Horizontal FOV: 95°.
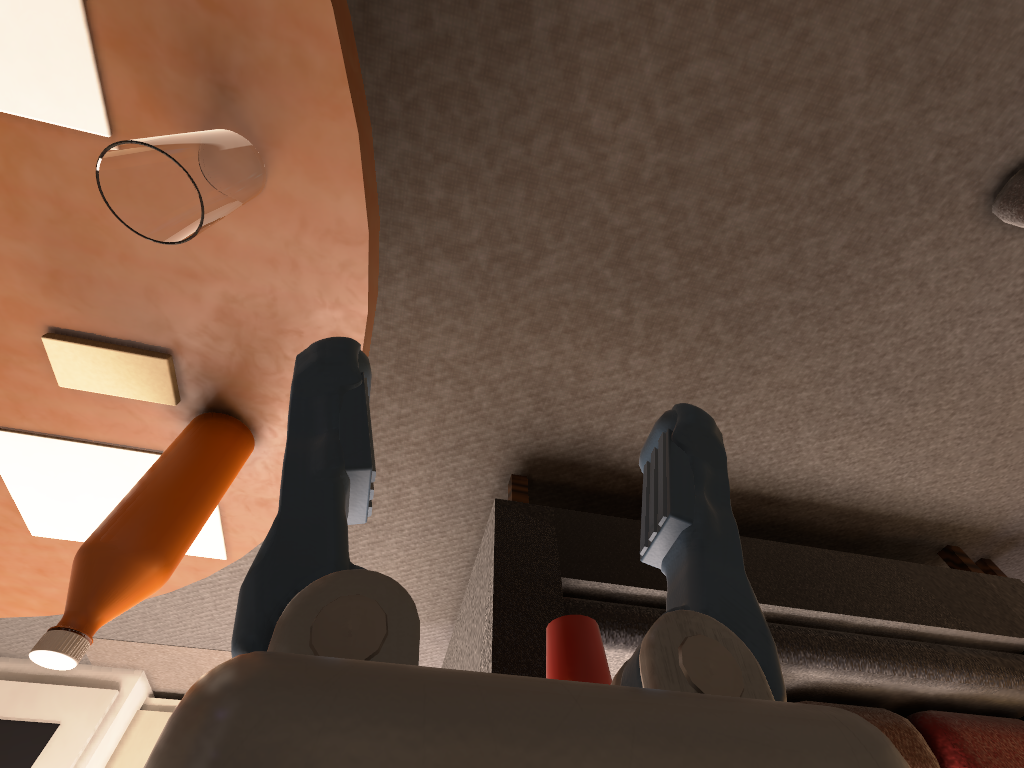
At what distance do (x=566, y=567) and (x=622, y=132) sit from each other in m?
1.174

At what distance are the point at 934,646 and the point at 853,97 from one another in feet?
5.591

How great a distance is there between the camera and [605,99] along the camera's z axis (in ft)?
3.478

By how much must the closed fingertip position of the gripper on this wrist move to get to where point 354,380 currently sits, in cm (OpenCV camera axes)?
(-3.4, -0.6, -2.3)

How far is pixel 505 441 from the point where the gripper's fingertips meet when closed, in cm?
152.0

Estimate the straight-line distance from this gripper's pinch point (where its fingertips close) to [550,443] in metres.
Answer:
1.535

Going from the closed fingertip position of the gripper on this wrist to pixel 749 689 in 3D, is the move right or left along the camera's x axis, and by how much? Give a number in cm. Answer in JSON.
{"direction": "right", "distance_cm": 3.2}

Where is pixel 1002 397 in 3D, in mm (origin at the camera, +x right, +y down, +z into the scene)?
(1630, 45, 1552)

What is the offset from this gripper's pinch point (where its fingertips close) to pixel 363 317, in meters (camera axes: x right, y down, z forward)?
(-0.165, -0.079, 0.394)

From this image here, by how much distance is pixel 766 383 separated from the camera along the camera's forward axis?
1.507m

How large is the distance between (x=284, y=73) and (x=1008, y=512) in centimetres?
275.7

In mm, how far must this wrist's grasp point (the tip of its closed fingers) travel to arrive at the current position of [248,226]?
456

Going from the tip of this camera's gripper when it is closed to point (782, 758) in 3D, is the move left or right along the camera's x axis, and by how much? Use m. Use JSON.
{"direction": "right", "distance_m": 0.025}

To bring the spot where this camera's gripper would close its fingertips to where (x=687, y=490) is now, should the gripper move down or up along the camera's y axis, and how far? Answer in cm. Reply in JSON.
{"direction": "down", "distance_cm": 1.7}

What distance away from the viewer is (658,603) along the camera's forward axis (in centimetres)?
143.4

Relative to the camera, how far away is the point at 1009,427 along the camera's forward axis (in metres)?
1.626

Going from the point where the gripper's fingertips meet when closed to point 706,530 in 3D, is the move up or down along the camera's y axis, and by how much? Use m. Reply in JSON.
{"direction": "down", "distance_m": 0.023}

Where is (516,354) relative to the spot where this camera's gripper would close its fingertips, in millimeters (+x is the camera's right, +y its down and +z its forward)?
(13, -96, 1311)

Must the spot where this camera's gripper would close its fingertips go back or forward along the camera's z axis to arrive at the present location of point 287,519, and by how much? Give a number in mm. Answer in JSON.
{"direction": "back", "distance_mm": 51}

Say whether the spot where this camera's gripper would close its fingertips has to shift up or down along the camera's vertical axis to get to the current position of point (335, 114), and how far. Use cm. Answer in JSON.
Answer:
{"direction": "up", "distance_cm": 24.1}
